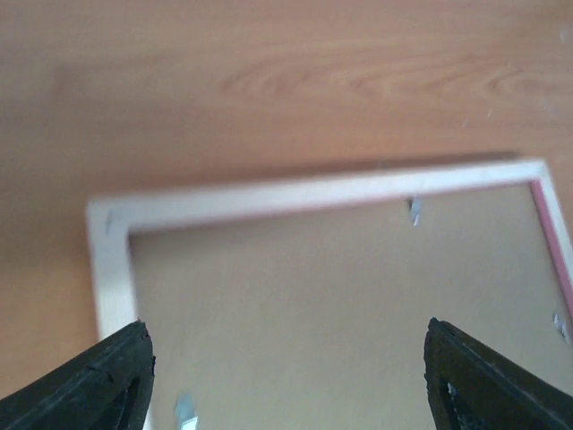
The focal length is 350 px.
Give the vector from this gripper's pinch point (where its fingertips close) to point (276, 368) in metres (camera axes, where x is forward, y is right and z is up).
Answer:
(0.092, -0.005, -0.047)

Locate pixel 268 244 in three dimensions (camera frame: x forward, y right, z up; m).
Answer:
(0.201, -0.009, -0.016)

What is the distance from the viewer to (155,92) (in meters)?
0.20

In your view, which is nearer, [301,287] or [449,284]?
[301,287]

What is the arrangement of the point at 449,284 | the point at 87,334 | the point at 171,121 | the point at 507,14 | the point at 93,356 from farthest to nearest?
1. the point at 507,14
2. the point at 449,284
3. the point at 171,121
4. the point at 87,334
5. the point at 93,356

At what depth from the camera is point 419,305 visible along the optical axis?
22.9 centimetres

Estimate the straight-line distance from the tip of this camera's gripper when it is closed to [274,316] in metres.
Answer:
0.10

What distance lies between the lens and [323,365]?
0.20 m

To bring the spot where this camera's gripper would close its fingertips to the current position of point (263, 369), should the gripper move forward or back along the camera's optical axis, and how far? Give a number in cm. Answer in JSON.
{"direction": "forward", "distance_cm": 9.0}

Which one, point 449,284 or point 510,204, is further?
point 510,204

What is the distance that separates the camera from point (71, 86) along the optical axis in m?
0.18

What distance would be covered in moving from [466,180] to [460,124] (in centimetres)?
5.0

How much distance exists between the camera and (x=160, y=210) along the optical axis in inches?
7.25

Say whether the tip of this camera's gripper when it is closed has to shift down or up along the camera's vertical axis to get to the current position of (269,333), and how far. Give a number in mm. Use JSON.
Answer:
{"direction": "down", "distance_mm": 29}

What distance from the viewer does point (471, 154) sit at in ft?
0.92

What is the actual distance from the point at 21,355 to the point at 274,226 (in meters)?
0.13

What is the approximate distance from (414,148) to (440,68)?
0.277 feet

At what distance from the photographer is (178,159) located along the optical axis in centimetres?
19.5

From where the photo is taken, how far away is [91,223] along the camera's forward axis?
171mm

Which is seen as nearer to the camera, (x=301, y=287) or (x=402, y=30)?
(x=301, y=287)

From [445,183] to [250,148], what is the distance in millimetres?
149

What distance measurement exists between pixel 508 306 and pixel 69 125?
0.31 meters

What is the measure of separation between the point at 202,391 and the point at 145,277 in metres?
0.06

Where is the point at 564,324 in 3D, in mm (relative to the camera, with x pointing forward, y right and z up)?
(278, 226, -87)

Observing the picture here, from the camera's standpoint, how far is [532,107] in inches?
12.74

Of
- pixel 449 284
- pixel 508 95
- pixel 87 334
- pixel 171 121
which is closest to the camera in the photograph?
pixel 87 334

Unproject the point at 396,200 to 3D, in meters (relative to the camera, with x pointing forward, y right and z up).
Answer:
(0.241, 0.077, 0.011)
